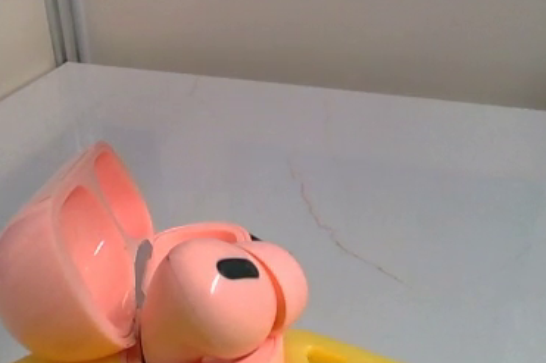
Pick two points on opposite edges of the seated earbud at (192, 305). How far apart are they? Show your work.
Actual span ≈ 1.8 cm
Edges: (139, 312), (278, 295)
Span in the image = √((278 - 139)² + (312 - 295)²) = 140 px
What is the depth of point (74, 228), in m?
0.076
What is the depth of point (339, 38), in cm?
71.0
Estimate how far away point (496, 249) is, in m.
0.407
